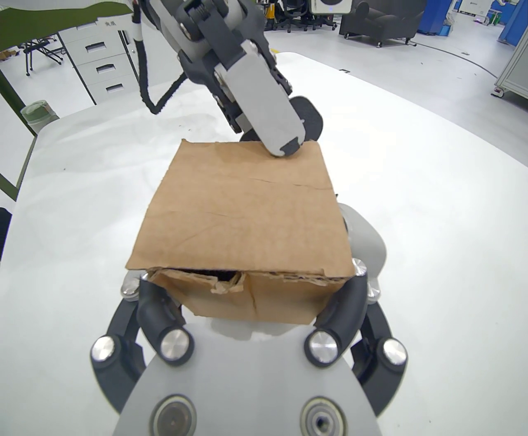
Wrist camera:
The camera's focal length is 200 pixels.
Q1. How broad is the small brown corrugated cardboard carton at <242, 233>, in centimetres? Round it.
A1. The width across the small brown corrugated cardboard carton at <242, 233> works out to 8 centimetres.

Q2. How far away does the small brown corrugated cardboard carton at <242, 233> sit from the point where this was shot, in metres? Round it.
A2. In camera coordinates, the small brown corrugated cardboard carton at <242, 233> has a depth of 0.08 metres.

